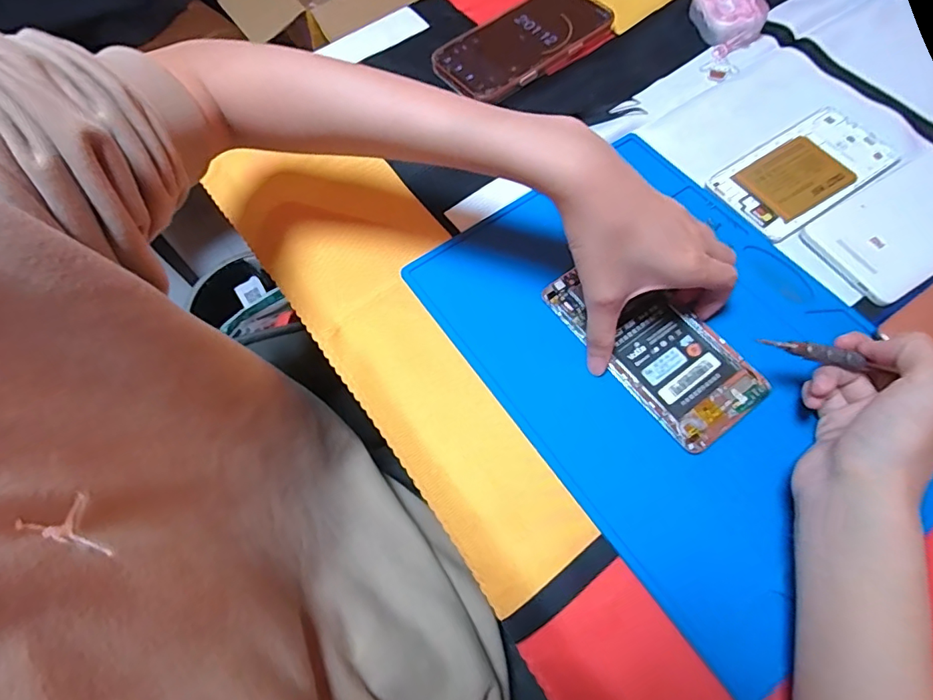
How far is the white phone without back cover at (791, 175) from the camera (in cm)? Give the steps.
Opposite edges: (739, 214), (865, 130)
Real size across the line of sight ≈ 11.7 cm
Size in the image = sqrt((865 - 739)^2 + (214 - 130)^2) = 151 px
Focal length ≈ 490 px
Depth = focal length * real size / size in the image = 490 * 11.7 / 151 = 38.0 cm
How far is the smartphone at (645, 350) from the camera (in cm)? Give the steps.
Opposite edges: (572, 269), (731, 428)
Real size across the line of sight ≈ 14.7 cm
Size in the image = sqrt((731 - 572)^2 + (428 - 269)^2) = 225 px
Depth = focal length * real size / size in the image = 490 * 14.7 / 225 = 32.0 cm
